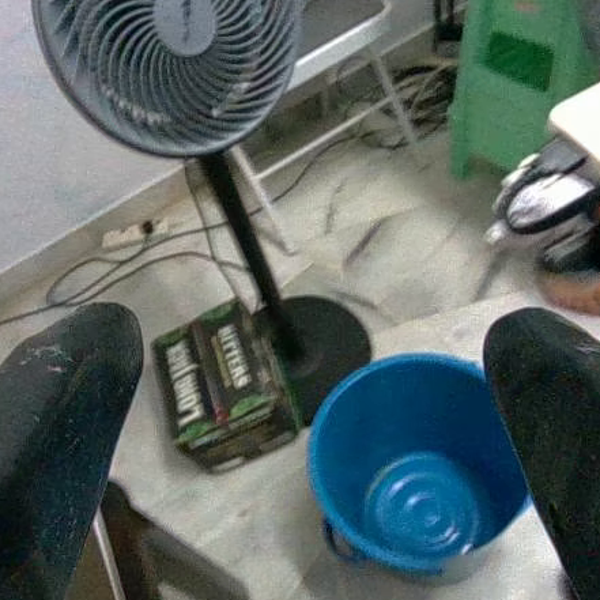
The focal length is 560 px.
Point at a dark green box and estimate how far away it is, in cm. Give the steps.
Position in the image: (218, 382)
Edge pixels: (190, 324), (252, 457)
Size in the image = √((252 − 190)² + (457 − 324)²) = 147 px
Actual size ≈ 25.4 cm
Depth = focal length × actual size ÷ size in the image = 560 × 25.4 ÷ 147 = 96.8 cm
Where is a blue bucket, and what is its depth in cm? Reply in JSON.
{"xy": [419, 464], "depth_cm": 88.1}
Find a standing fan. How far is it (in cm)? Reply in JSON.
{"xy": [169, 53], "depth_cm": 52.8}
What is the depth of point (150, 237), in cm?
138.4
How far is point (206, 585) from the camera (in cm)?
71.3
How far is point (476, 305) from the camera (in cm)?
104.1
